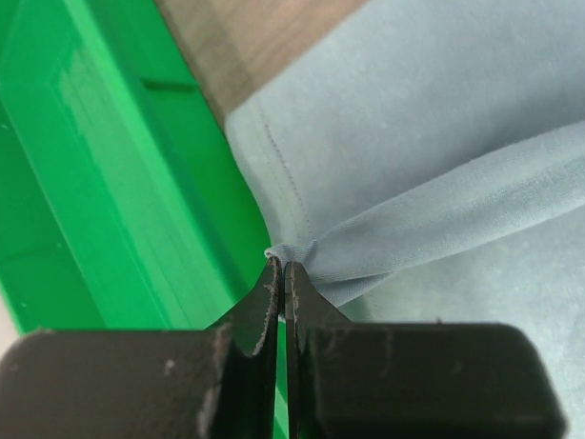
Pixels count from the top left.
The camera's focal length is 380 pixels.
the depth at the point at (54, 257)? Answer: Depth: 32.9 centimeters.
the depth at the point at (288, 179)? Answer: Depth: 19.3 centimeters.
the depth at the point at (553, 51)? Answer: Depth: 12.6 centimeters.
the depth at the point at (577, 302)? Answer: Depth: 13.5 centimeters.
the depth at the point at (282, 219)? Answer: Depth: 19.8 centimeters.
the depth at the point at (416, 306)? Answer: Depth: 17.1 centimeters.
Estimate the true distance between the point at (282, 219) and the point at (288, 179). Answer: Looks like 2.1 centimeters.
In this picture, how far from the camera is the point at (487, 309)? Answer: 15.5 centimeters, roughly.
